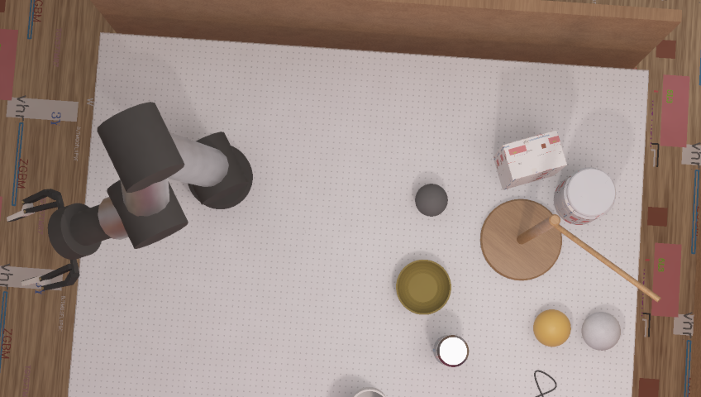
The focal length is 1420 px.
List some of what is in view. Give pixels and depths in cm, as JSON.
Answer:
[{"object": "bowl", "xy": [423, 287], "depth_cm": 248.8}, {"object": "can", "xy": [450, 351], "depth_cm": 234.8}]

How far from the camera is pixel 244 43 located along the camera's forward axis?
8.317ft

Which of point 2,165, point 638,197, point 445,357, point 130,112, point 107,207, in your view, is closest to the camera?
point 130,112

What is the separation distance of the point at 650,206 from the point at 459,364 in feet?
3.36

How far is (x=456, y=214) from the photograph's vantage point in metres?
2.50

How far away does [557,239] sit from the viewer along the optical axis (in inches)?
97.82

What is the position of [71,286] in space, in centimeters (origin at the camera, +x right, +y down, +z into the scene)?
(-62.7, 19.8, 319.4)

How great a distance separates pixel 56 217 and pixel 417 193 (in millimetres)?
652

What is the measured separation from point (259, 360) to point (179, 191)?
1.077 ft

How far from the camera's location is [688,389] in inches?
124.61

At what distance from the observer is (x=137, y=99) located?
2526mm

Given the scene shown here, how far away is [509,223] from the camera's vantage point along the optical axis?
2.49 metres

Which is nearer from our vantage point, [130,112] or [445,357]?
[130,112]

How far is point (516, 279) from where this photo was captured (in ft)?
8.14

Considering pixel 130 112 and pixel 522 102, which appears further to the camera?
pixel 522 102

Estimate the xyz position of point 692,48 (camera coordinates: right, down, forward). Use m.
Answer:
(0.779, -0.342, 3.239)

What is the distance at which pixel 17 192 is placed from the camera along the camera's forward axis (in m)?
3.22

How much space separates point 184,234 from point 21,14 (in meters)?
1.01
